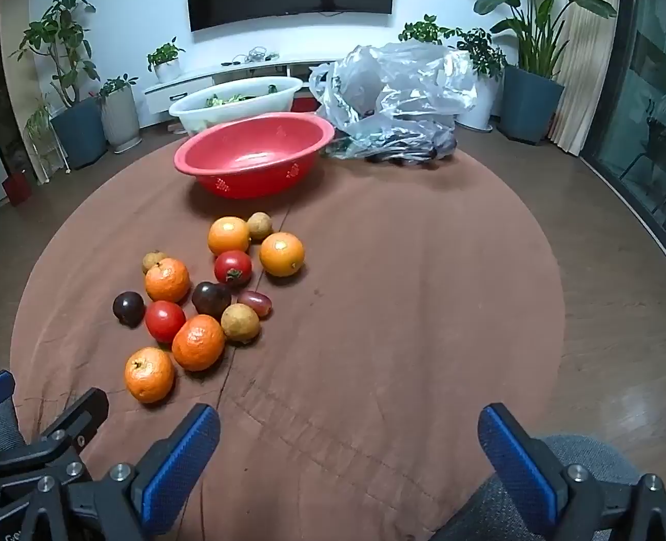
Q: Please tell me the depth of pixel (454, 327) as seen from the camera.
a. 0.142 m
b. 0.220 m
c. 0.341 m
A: b
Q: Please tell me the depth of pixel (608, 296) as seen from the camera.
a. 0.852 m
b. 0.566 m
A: a
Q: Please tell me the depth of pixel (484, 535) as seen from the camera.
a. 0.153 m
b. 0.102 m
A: b
